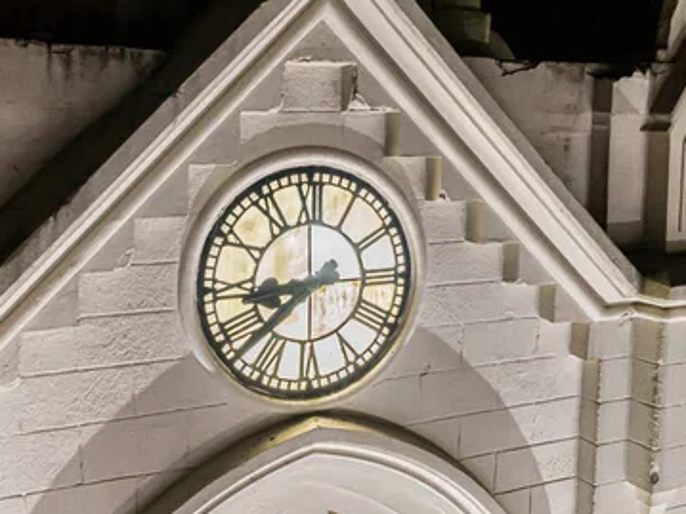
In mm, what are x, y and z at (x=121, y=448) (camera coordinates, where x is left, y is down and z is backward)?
(1383, 1191, -5606)

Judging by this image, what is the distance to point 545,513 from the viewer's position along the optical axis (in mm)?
7545

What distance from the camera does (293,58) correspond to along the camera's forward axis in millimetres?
5621

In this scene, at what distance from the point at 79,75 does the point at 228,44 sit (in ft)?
3.41

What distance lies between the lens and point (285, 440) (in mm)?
5991

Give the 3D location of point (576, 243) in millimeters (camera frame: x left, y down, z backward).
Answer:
(-1728, -101, -6818)

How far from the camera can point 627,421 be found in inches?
304

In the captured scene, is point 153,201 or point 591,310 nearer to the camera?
point 153,201

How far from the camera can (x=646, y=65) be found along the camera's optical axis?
755 centimetres

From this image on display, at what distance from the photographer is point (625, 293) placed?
7.21 meters

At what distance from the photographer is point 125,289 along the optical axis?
5.40 m

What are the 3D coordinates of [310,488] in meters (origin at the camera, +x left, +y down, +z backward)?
(0.23, 1.64, -6.46)

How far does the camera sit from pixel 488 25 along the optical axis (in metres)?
7.85

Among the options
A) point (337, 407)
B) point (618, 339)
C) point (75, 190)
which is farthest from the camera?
point (618, 339)

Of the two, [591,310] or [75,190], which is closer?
[75,190]

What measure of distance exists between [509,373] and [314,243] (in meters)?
2.12

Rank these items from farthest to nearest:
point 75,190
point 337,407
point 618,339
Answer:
point 618,339 → point 337,407 → point 75,190

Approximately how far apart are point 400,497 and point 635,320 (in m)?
2.48

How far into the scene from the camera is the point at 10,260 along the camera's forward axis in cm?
472

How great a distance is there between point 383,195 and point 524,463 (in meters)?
2.66

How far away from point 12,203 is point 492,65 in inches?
142

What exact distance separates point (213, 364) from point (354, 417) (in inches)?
45.9

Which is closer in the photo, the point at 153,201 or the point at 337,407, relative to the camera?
the point at 153,201
